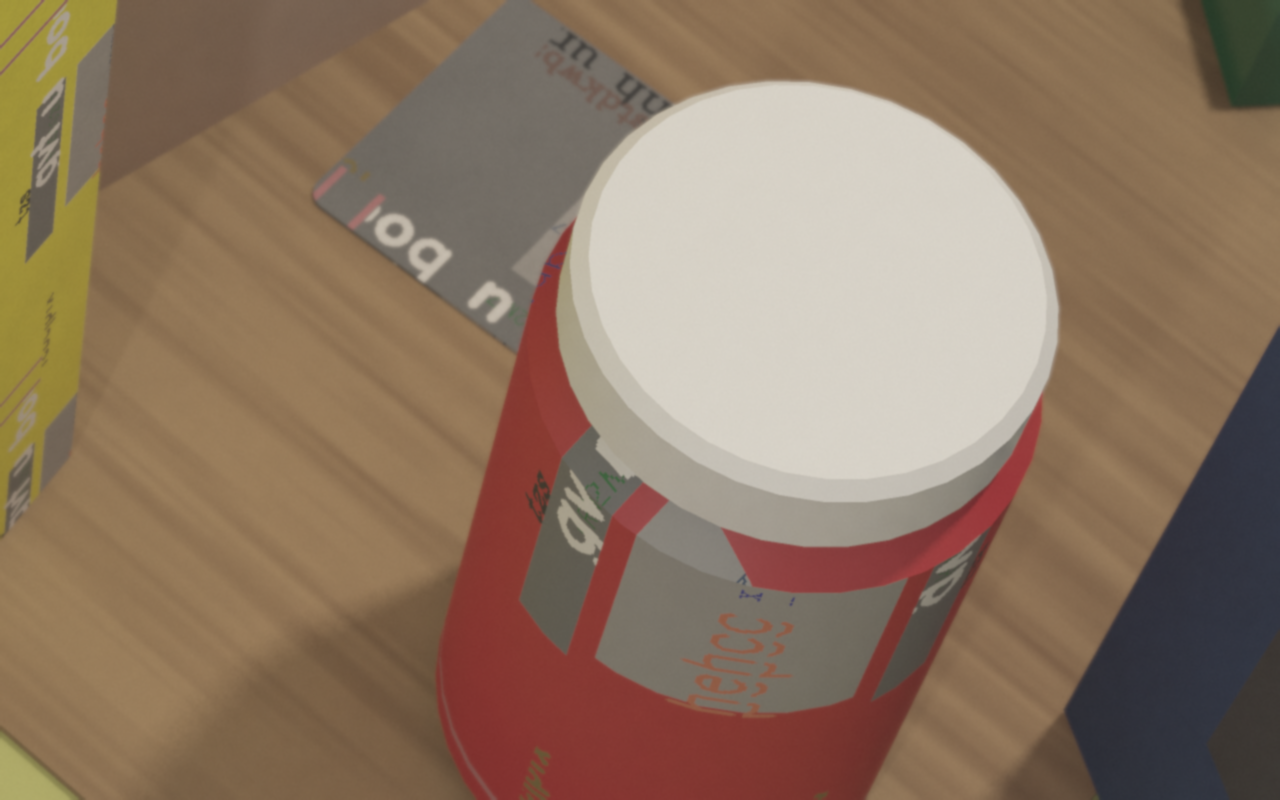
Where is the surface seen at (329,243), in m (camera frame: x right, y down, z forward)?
(-0.048, -0.024, 0.638)

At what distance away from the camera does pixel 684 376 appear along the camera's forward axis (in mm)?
496

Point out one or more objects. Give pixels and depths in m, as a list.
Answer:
- jar [746,456]: 0.491 m

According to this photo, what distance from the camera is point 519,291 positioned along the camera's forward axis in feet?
2.094

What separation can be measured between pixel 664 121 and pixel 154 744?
13.3cm

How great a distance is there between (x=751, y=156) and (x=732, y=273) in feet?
0.058

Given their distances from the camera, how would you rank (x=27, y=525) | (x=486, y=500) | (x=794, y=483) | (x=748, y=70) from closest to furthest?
(x=794, y=483)
(x=486, y=500)
(x=27, y=525)
(x=748, y=70)

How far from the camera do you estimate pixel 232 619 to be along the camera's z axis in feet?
1.975

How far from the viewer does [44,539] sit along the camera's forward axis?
1.980 ft

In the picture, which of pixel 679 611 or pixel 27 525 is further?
pixel 27 525

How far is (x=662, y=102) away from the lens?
661 millimetres

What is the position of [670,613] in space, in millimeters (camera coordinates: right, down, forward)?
(4, 27, 516)

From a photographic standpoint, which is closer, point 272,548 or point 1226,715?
point 1226,715

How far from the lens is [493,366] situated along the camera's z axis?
2.072ft

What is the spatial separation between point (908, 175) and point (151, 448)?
0.148 m

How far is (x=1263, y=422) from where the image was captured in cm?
53.4

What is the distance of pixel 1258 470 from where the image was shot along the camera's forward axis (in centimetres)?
53.8

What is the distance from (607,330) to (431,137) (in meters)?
0.159
